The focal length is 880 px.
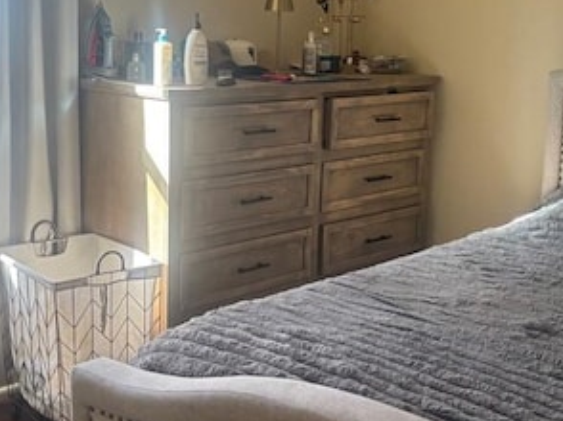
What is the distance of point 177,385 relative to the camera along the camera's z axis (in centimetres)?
164

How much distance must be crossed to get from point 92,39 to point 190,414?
182 cm

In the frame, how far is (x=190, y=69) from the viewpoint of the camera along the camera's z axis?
2845mm

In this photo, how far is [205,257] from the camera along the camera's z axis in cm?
288

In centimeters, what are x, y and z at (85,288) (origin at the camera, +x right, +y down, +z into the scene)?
(-60, 23, 271)

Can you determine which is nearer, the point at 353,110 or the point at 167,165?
the point at 167,165

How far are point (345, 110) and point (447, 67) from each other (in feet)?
2.07

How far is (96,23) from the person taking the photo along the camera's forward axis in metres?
3.04

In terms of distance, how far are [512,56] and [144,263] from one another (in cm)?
161

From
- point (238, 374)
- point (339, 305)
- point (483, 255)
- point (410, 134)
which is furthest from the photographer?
point (410, 134)

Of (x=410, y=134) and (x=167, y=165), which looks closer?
(x=167, y=165)

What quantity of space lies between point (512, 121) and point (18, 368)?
2.02m

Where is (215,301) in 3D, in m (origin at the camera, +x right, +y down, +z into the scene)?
(-0.22, 0.30, 2.95)

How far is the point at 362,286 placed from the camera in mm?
2143

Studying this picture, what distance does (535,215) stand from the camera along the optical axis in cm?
278

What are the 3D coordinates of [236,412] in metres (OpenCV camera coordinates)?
(-0.07, 0.33, 1.48)

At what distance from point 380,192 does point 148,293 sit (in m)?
1.07

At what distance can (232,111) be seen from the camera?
9.28 feet

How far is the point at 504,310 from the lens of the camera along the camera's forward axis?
1971 millimetres

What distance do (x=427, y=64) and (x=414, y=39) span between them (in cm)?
12

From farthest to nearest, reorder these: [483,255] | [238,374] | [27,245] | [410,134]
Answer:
[410,134]
[27,245]
[483,255]
[238,374]

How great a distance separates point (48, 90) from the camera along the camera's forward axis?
9.60ft

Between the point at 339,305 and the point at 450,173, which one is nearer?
the point at 339,305
